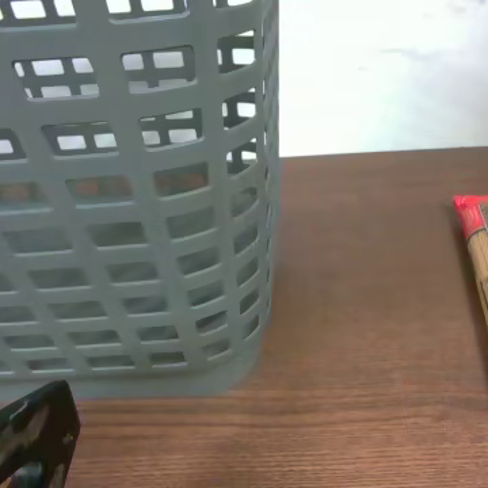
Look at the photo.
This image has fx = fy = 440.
[request] How far should you strafe to line up with the basket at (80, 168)?
[reply] left 3.6 inches
[request] by how far is the basket above or below the gripper axis in the wrist cam image
[reply] up 1.0 inches
[request] Camera distance of the basket?
[reply] roughly 6.8 inches
